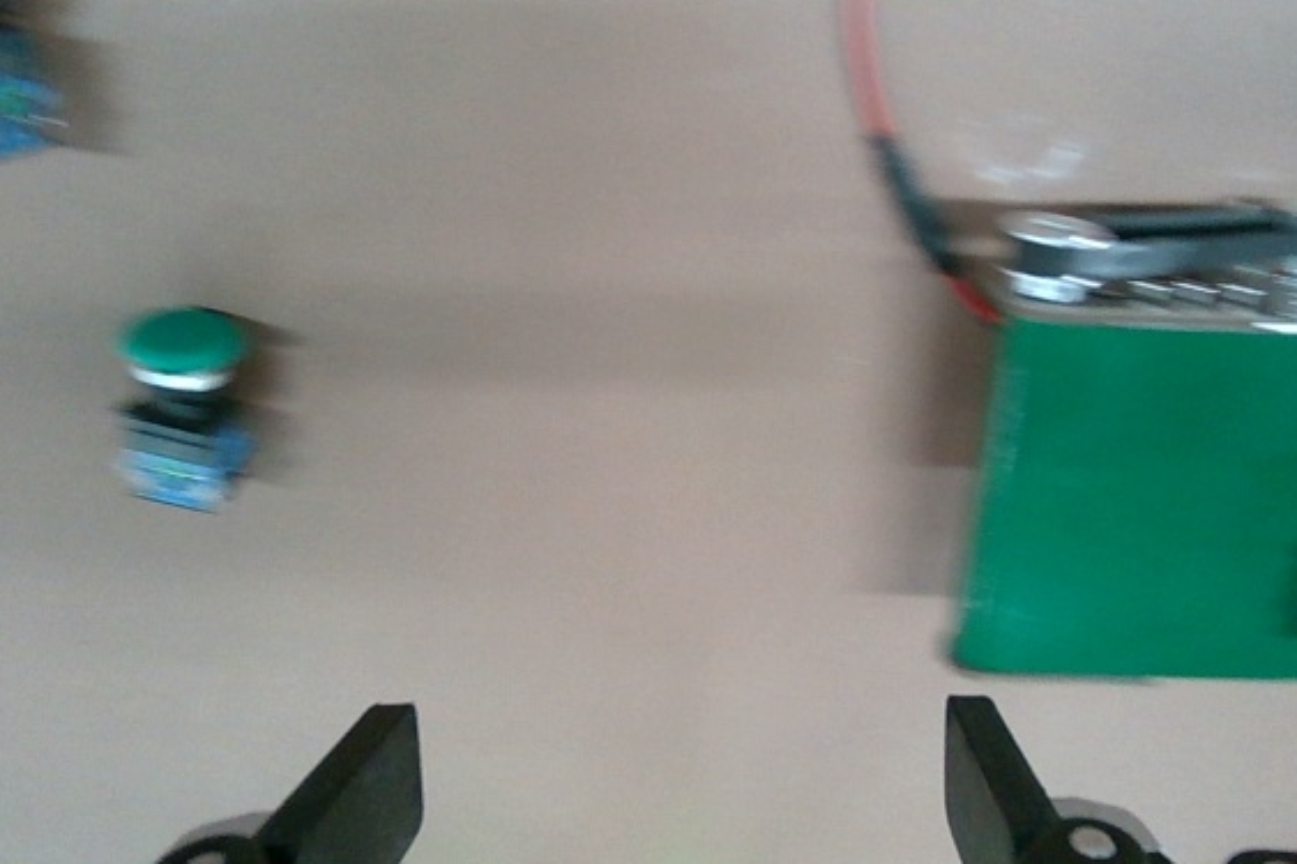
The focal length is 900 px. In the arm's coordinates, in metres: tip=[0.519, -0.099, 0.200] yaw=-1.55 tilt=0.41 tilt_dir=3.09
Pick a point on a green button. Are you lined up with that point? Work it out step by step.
Green button: at (180, 339)
Spot straight below the gripper: (730, 287)
Error right in the image ≈ -0.210 m
Error up in the image ≈ -0.009 m
Image right, in the arm's axes = (cos(yaw), sin(yaw)) = (cos(-1.55), sin(-1.55)) = (0.021, -1.000)
Image up, in the arm's axes = (-sin(yaw), cos(yaw)) = (1.000, 0.021)
Move = error right · image right + error up · image up = -0.210 · (0.021, -1.000) + (-0.009) · (1.000, 0.021) = (-0.013, 0.210) m
Target = tip + move = (0.519, -0.099) + (-0.013, 0.210) = (0.506, 0.111) m
Distance to move = √((-0.013)² + 0.210²) = 0.210 m
Lined up (within 0.02 m)? 0.210 ≥ 0.02, so no
